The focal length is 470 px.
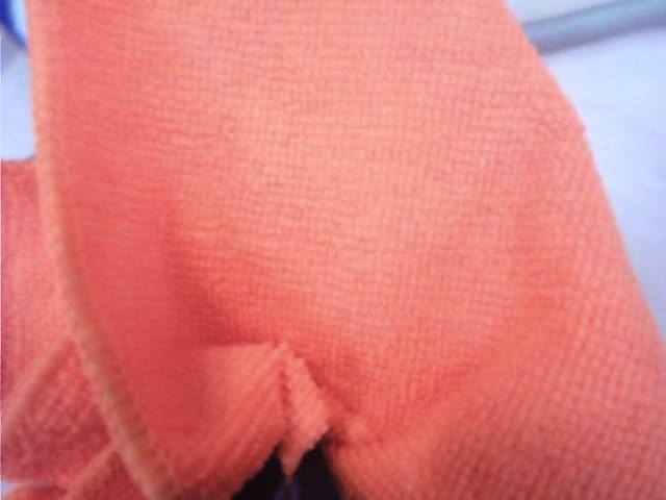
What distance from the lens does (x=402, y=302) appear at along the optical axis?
0.087 meters

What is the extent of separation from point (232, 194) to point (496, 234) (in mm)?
50

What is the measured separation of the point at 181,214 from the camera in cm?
9.4

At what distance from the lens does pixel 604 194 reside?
0.082 m

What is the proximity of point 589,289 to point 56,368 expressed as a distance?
0.306ft

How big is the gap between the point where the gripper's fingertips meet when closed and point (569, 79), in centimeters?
9.3

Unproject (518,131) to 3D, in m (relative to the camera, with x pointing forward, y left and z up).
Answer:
(0.086, -0.033, 0.021)

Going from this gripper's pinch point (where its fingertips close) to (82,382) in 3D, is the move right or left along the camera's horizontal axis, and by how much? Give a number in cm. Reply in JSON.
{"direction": "left", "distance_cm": 3.7}

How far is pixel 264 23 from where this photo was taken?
0.092 m

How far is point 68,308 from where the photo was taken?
0.273ft

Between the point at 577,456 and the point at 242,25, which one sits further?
the point at 242,25

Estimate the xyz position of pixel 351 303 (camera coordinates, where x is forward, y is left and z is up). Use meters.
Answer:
(0.088, -0.002, -0.010)

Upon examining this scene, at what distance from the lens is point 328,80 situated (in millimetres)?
91

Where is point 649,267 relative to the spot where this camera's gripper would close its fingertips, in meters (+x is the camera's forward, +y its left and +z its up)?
(0.004, -0.074, 0.033)

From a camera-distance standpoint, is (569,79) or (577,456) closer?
(577,456)

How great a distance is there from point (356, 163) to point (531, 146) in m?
0.032

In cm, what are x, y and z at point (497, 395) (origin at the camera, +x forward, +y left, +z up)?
(7.7, -2.6, -2.4)

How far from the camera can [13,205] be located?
0.316 feet

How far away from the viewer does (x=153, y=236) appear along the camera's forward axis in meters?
0.092

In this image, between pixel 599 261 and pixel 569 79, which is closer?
pixel 599 261

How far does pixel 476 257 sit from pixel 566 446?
3.3cm

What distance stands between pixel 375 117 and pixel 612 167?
0.170ft

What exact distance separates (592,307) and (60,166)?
0.093 m

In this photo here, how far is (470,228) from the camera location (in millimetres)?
87
